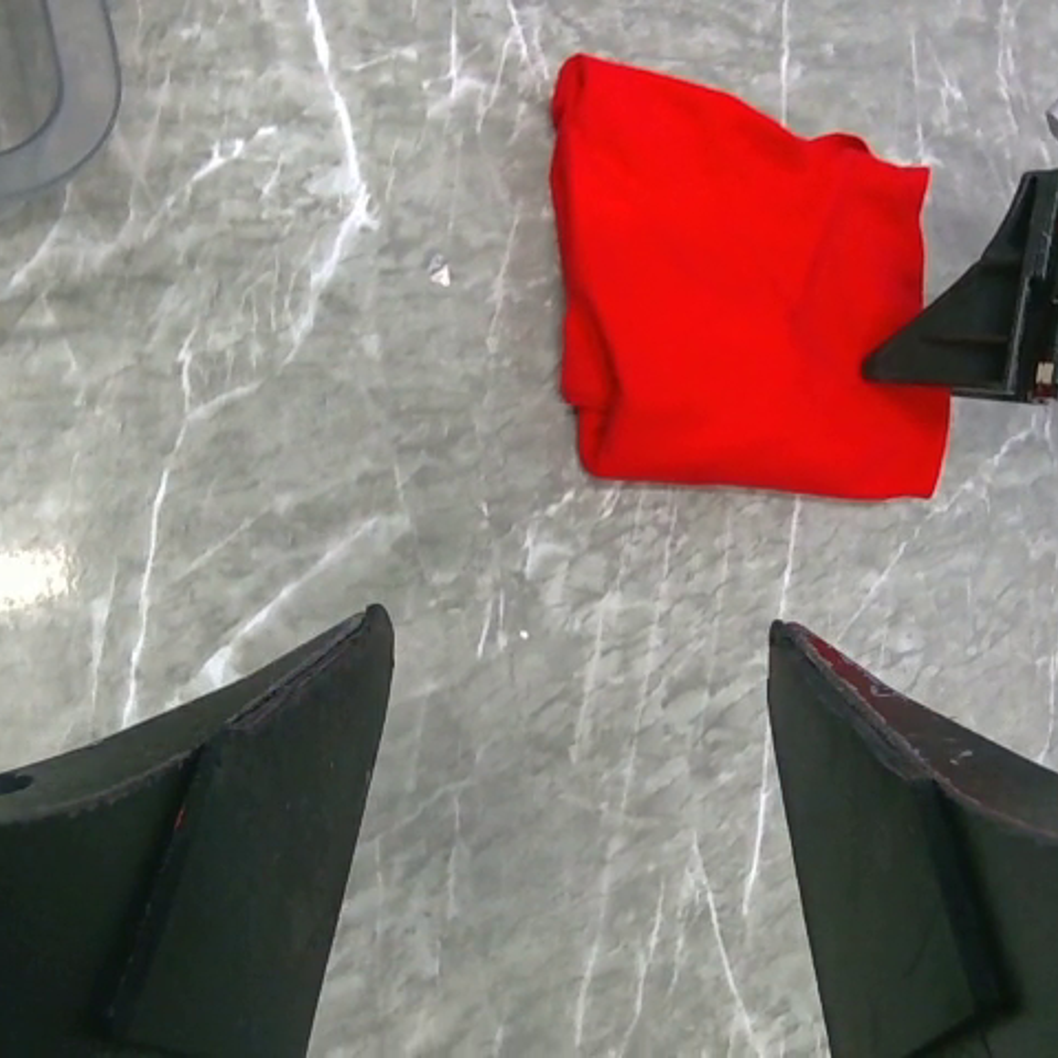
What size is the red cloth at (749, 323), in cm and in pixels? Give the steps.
Real size ~ 19.0 cm
Opposite edges: (744, 486), (756, 114)
Size in the image = sqrt((756 - 744)**2 + (486 - 114)**2) = 372 px
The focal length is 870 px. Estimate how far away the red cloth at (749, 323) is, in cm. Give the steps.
Distance from the camera = focal length * real size / size in the image = 870 * 19.0 / 372 = 44.4 cm
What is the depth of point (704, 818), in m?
0.405
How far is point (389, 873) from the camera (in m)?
0.330
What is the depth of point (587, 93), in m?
0.386
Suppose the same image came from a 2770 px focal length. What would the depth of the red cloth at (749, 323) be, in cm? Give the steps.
Distance from the camera = focal length * real size / size in the image = 2770 * 19.0 / 372 = 141.5 cm
